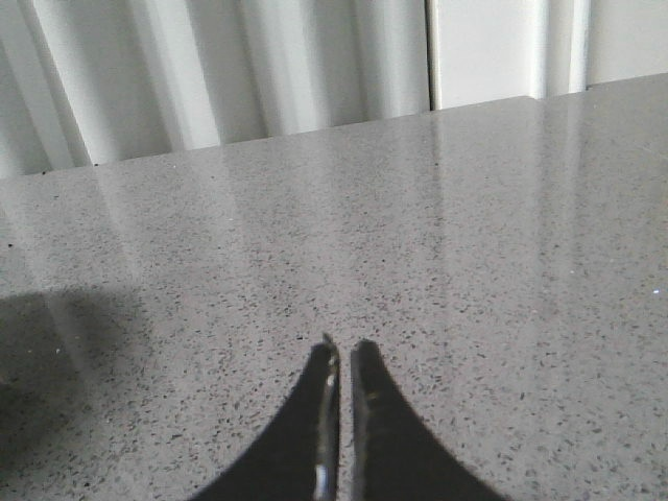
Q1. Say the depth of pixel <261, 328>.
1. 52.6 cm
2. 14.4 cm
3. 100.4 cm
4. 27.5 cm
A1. 4

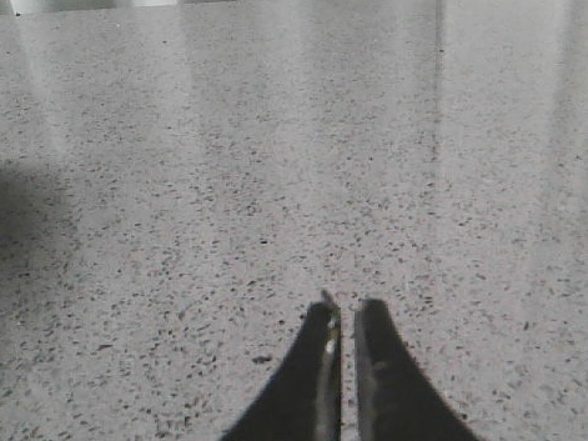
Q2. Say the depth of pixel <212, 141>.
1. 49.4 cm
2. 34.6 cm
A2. 2

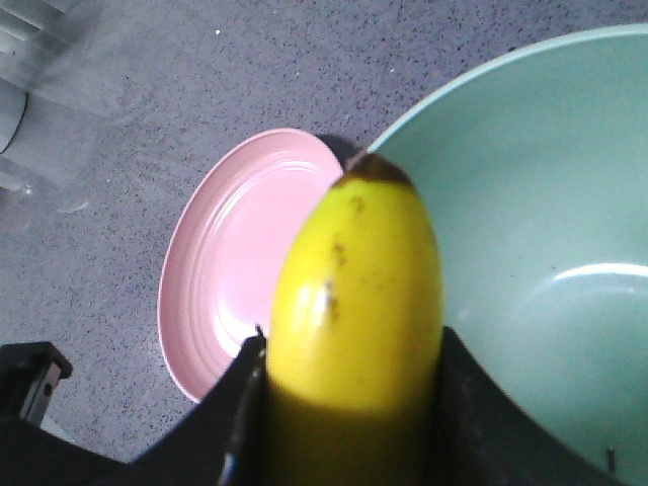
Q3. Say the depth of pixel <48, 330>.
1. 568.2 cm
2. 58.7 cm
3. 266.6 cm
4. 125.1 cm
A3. 2

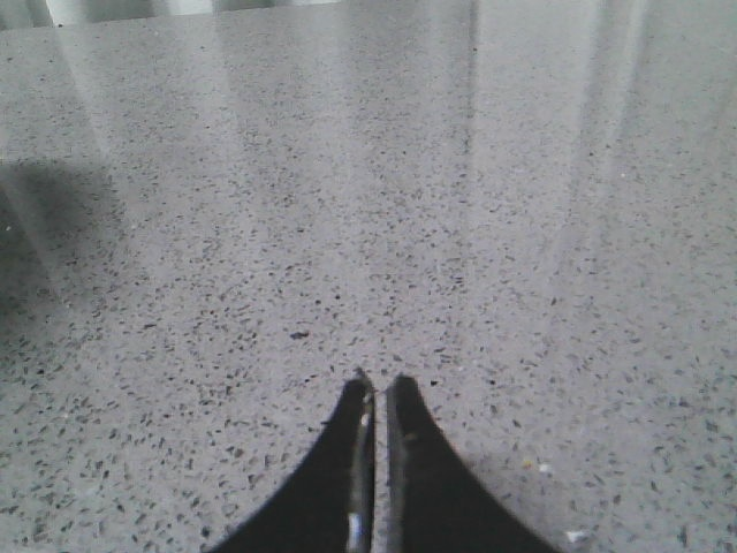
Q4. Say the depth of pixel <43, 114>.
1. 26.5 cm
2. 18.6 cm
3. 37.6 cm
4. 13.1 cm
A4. 3

